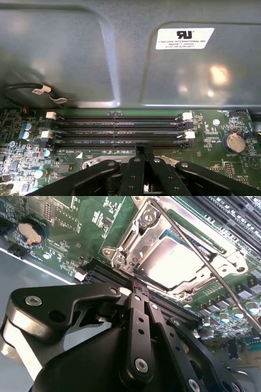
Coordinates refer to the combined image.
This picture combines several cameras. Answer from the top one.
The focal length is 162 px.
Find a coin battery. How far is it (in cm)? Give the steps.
Position in the image: (234, 141)
Opposite edges: (226, 150), (241, 135)
Size in the image = √((241 - 226)² + (150 - 135)²) = 21 px
True size ≈ 2.3 cm
Depth = focal length · true size / size in the image = 162 · 2.3 / 21 = 17.7 cm
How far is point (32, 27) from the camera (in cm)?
8.7
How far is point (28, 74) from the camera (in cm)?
12.9
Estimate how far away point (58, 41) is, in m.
0.098
